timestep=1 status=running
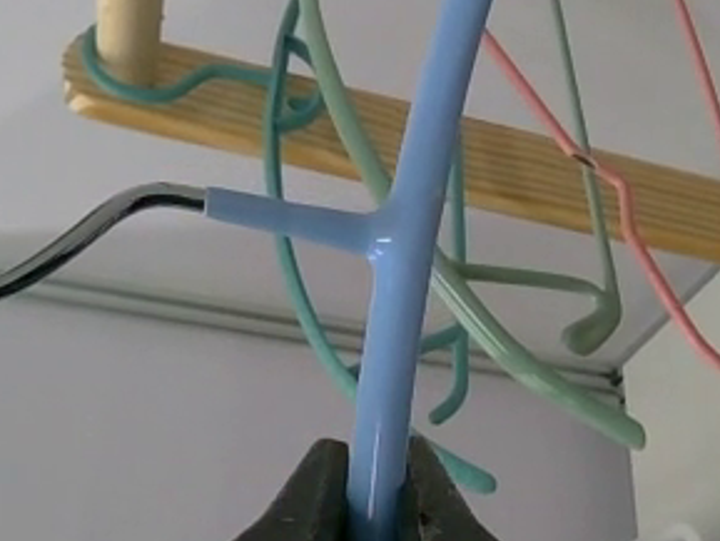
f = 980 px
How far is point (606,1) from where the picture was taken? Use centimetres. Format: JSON {"value_cm": 74.1}
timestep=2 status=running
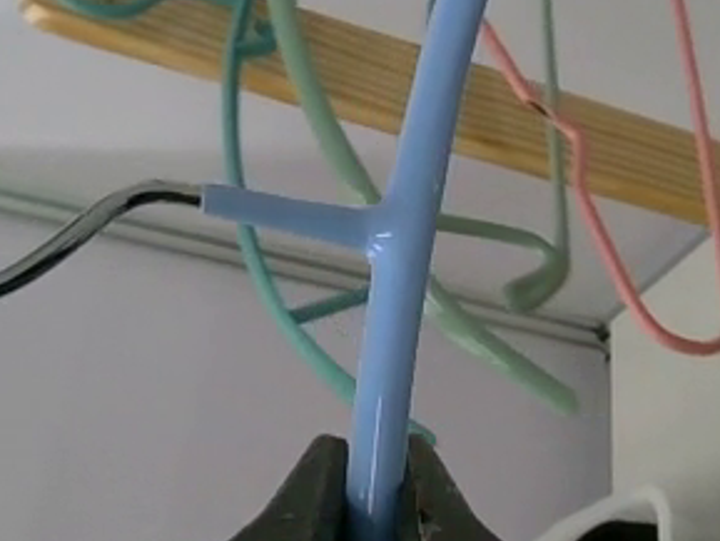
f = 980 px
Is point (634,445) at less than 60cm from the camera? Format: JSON {"value": false}
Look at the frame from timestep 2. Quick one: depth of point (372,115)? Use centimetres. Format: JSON {"value_cm": 46.2}
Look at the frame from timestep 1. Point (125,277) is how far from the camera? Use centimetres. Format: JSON {"value_cm": 107.9}
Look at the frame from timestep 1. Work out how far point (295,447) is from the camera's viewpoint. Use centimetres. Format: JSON {"value_cm": 107.3}
